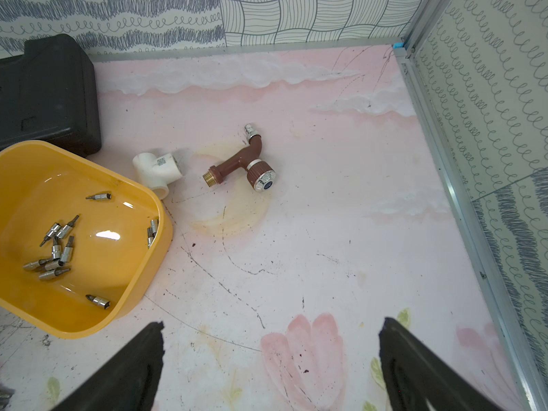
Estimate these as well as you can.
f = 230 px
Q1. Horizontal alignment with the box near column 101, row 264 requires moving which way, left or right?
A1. That's left.

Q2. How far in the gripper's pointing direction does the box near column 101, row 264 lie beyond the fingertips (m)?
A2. Approx. 0.178m.

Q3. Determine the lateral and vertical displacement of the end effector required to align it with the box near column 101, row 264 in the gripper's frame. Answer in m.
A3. Go 0.229m left and 0.123m down.

